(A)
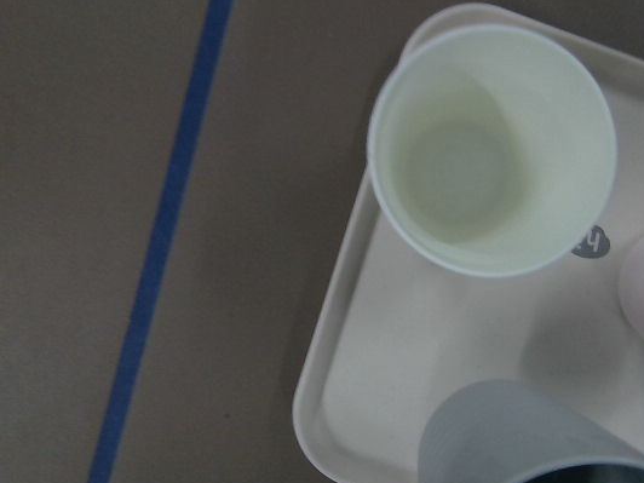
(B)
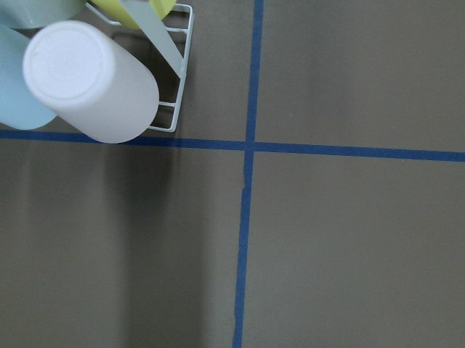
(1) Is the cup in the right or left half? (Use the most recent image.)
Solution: left
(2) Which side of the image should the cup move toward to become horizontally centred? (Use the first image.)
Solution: left
